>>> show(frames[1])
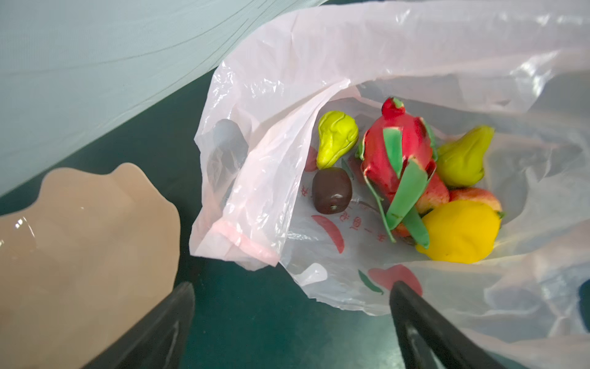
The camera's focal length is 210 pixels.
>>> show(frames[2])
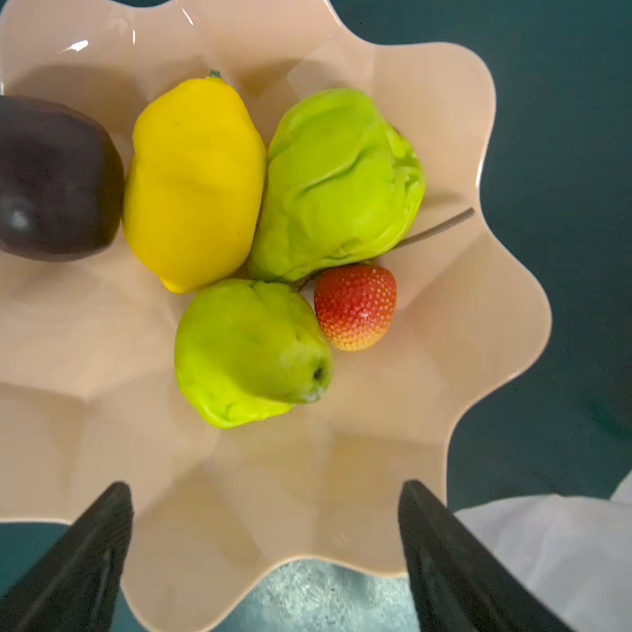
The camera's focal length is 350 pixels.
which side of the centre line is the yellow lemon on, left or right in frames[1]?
Right
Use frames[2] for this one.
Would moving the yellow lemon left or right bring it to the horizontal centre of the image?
Right
